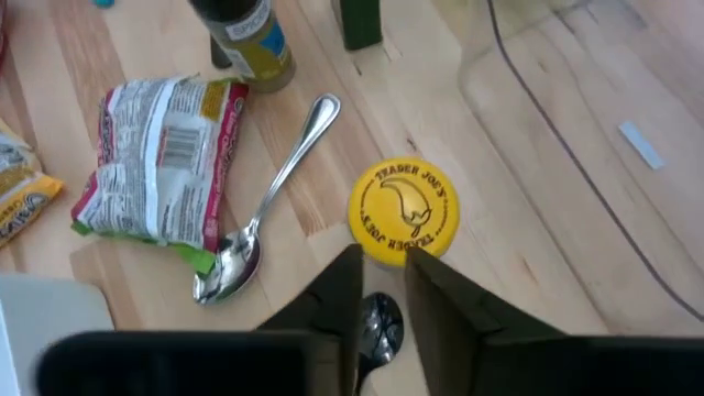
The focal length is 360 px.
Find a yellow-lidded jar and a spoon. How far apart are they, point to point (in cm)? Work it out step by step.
Yellow-lidded jar: pixel (404, 202), depth ~ 15.8 cm
Spoon: pixel (231, 274), depth ~ 24.4 cm
Difference in the image plane ~ 11.7 cm
Depth difference = 24.4 - 15.8 = 8.6 cm
Straight-line distance = sqrt(difference in the image plane**2 + depth difference**2) = sqrt(11.7**2 + 8.6**2) = 14.5 cm
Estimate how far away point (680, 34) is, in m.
0.270
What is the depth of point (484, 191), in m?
0.259
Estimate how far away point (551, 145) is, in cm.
26.2
